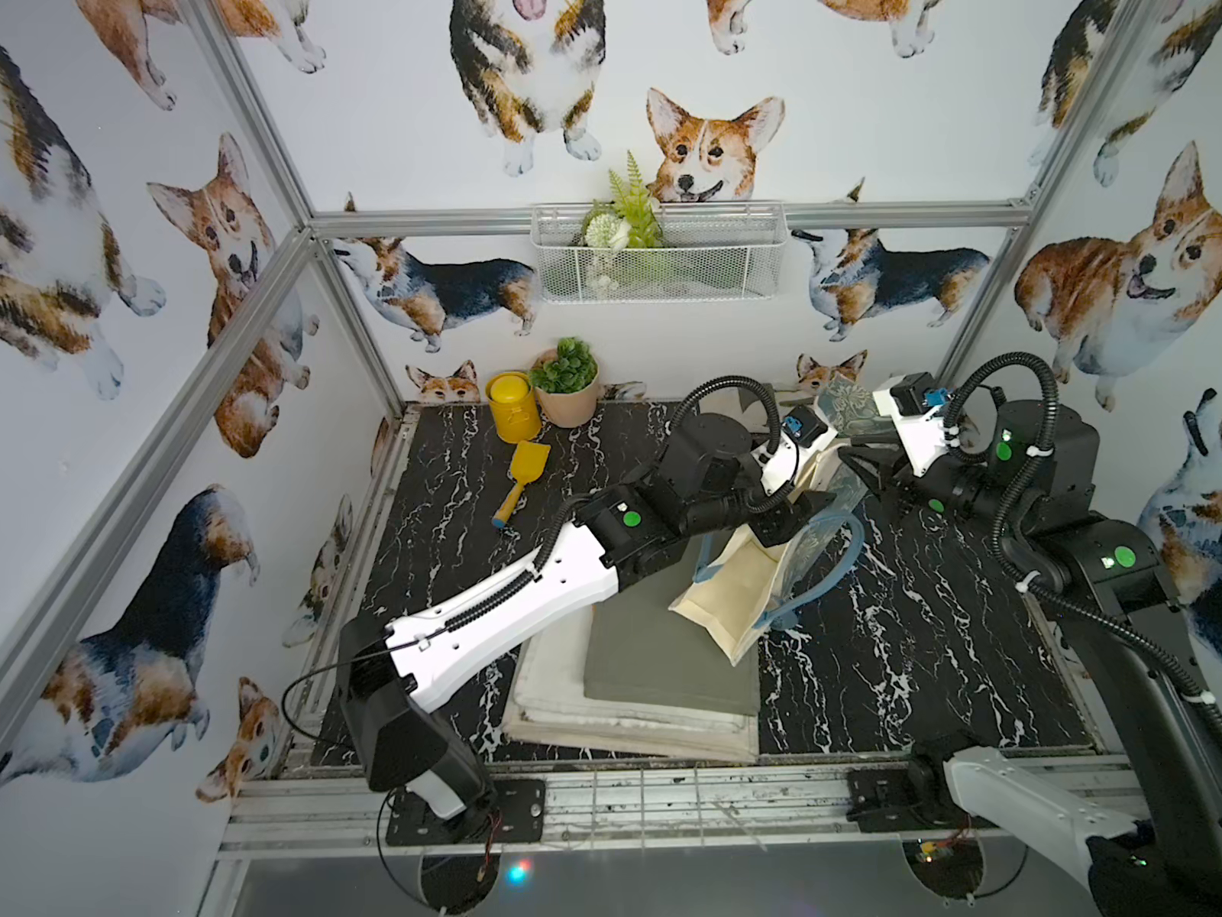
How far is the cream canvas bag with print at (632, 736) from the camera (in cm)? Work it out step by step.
Opposite edges: (505, 725), (758, 746)
Physical size ≈ 35.6 cm
Size in pixels = √((758 - 505)² + (746 - 725)²) = 254 px
Focal length ≈ 570 px
Distance from the camera = focal length · physical size / size in pixels = 570 · 35.6 / 254 = 79.9 cm
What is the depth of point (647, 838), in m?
0.74
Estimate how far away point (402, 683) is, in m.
0.41
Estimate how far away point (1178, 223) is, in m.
0.72
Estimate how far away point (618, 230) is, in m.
0.83
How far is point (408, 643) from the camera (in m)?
0.43
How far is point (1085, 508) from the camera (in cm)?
46.5
